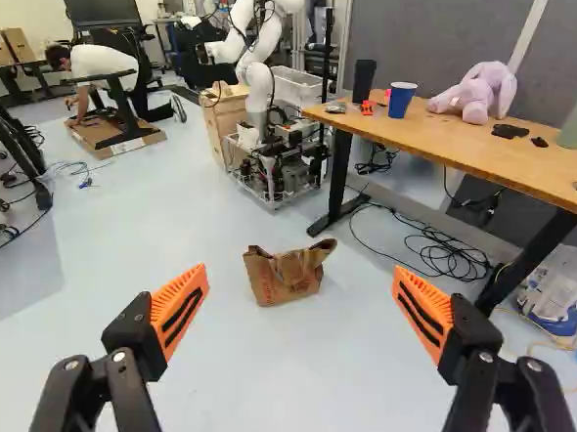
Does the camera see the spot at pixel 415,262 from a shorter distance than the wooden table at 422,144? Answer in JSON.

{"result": false}

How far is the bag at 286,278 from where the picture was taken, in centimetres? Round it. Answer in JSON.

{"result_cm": 97}

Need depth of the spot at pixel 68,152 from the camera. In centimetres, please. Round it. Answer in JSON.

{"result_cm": 237}

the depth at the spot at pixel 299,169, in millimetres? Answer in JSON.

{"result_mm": 1510}

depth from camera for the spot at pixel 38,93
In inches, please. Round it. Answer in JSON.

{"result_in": 166}

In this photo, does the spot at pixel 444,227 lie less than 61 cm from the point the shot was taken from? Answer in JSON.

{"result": false}

